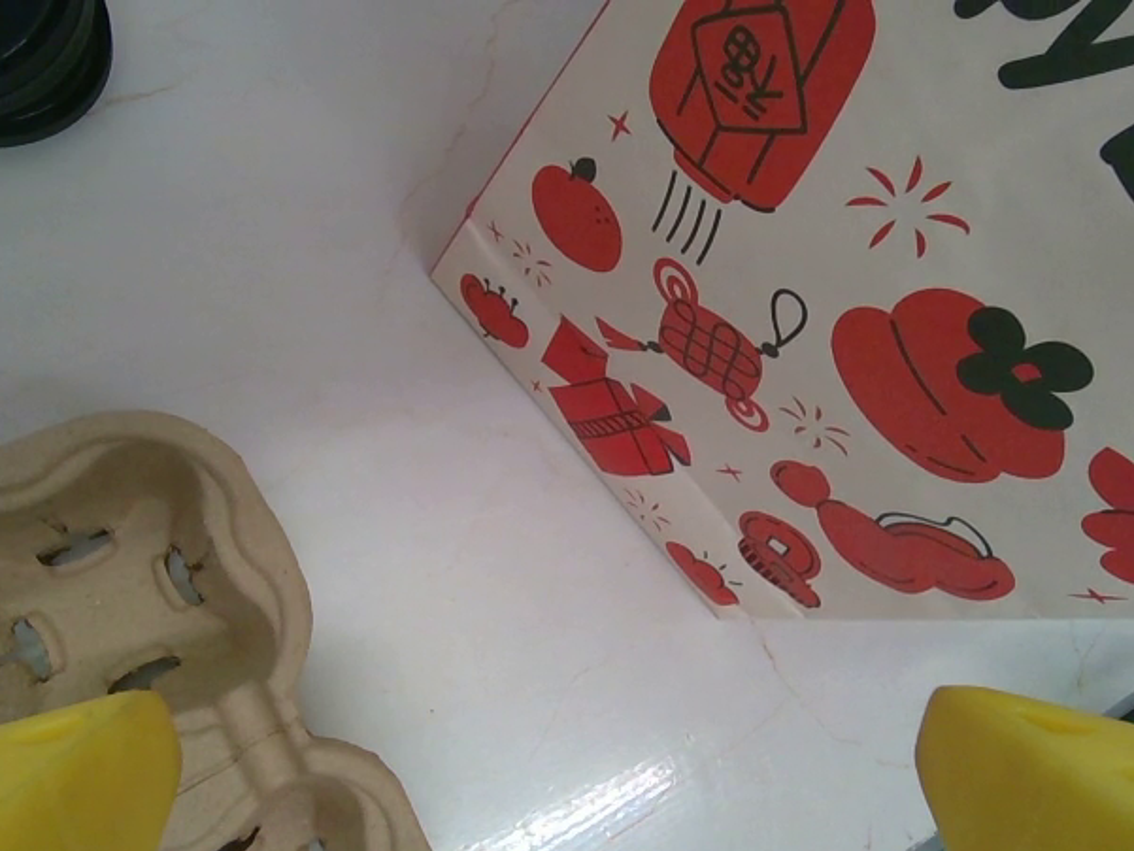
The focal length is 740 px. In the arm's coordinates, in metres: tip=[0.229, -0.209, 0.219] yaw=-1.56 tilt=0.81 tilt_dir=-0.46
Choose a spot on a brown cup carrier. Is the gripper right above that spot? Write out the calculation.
Brown cup carrier: at (110, 555)
Where the gripper would land: (310, 677)
Gap right in the picture ≈ -0.068 m
Gap up in the picture ≈ 0.040 m
Picture right, in the arm's axes = (cos(yaw), sin(yaw)) = (cos(-1.56), sin(-1.56)) = (0.011, -1.000)
Picture up, in the arm's axes = (-sin(yaw), cos(yaw)) = (1.000, 0.011)
Move = gap right × picture right + gap up × picture up = -0.068 × (0.011, -1.000) + 0.040 × (1.000, 0.011) = (0.039, 0.068) m
Target = tip + move = (0.229, -0.209) + (0.039, 0.068) = (0.268, -0.141) m
Distance to move = √(0.039² + 0.068²) = 0.078 m
Lined up (within 0.02 m)? 0.078 ≥ 0.02, so no
